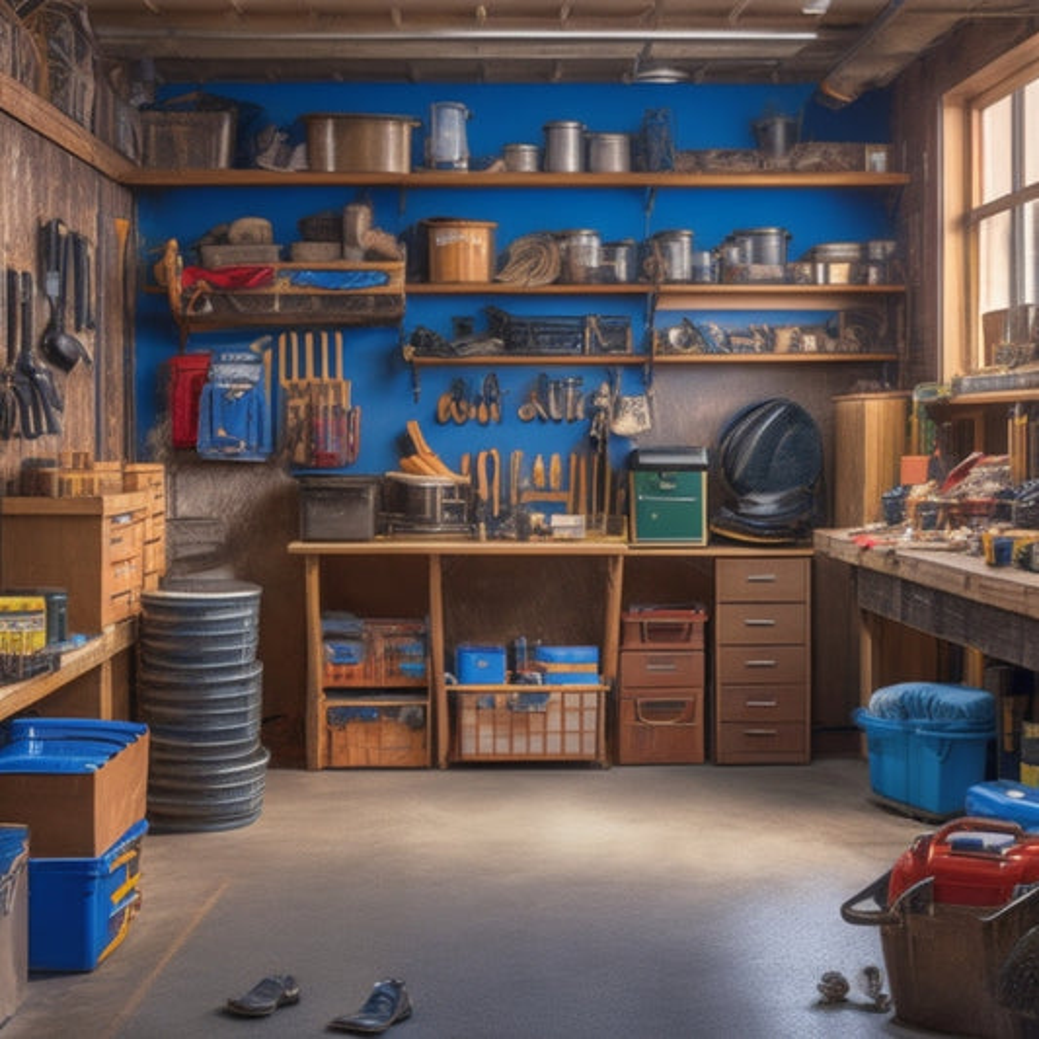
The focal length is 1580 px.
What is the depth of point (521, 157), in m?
7.406
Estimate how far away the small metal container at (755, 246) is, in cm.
743.8
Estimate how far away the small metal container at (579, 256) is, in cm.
739.1
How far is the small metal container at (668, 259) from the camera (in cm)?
740.2
